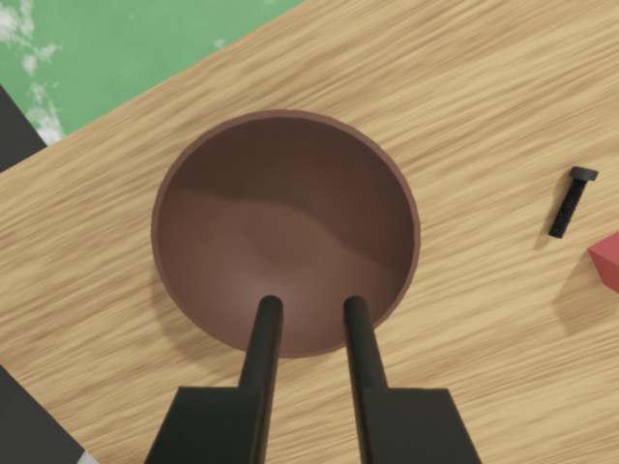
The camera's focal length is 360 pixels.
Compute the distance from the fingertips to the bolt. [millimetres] 171 millimeters, roughly.
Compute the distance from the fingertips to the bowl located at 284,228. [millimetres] 96 millimeters, roughly.
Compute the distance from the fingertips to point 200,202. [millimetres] 102 millimeters, roughly.
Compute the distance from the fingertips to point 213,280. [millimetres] 101 millimeters, roughly.
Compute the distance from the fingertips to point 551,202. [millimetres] 172 millimeters, roughly.
